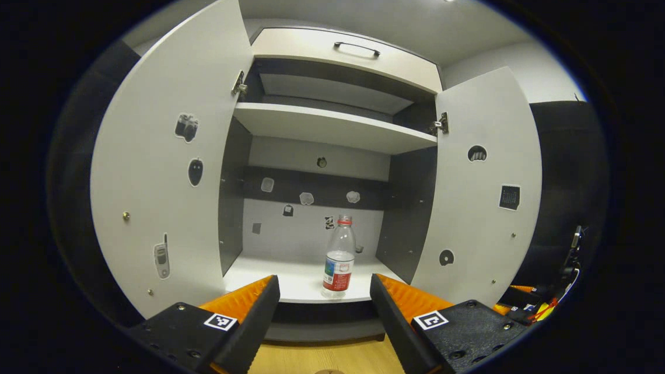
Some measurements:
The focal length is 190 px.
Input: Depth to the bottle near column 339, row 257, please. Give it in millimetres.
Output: 365
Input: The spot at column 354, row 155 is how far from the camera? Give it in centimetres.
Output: 66.5
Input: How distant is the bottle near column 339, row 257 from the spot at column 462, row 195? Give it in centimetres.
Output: 30.1
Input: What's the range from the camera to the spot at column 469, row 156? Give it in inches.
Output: 12.3
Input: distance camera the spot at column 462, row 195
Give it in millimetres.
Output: 326
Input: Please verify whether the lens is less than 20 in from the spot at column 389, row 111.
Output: No
